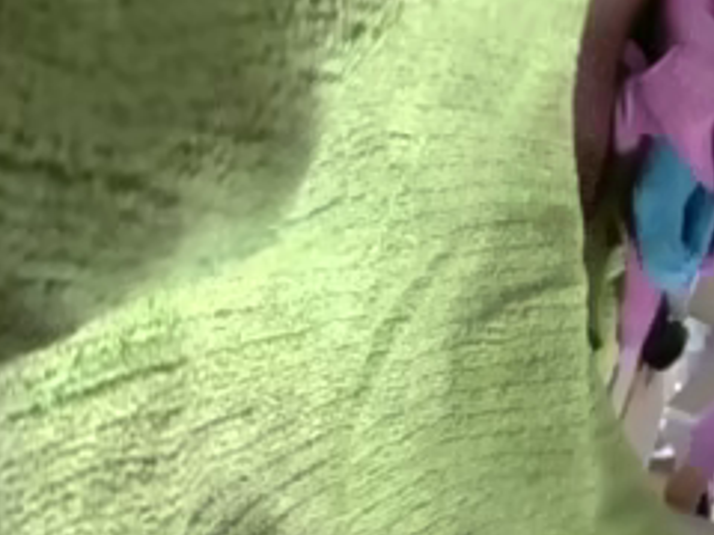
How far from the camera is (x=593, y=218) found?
1.714 feet

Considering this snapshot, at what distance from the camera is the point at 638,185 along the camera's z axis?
0.517 m

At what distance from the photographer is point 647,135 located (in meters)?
0.506

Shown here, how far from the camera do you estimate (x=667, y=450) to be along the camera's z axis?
1.795 metres
